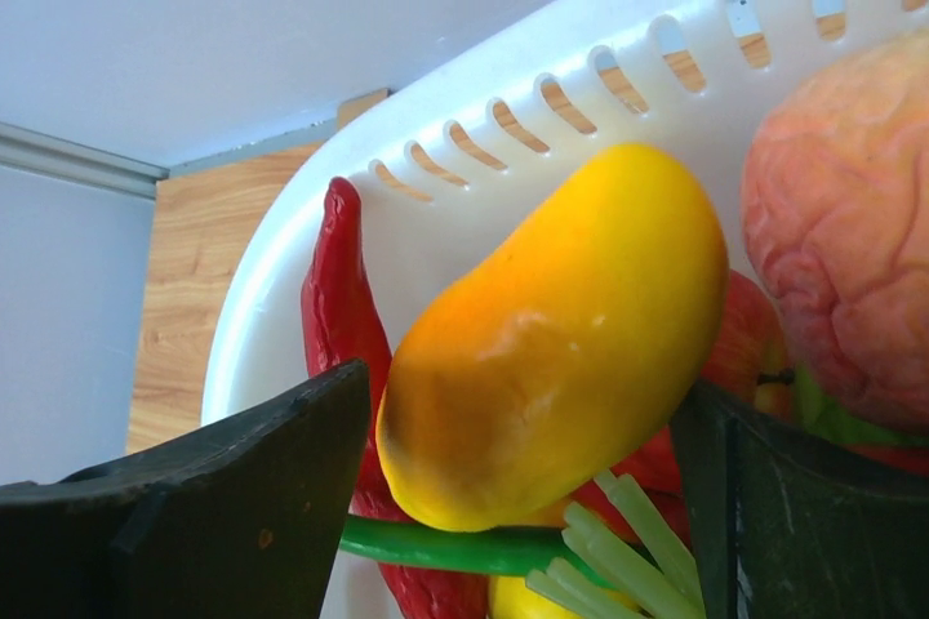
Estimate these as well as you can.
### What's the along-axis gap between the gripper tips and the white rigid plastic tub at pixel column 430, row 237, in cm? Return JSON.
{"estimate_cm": 2.5}

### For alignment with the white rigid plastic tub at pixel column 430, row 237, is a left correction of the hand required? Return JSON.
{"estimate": true}

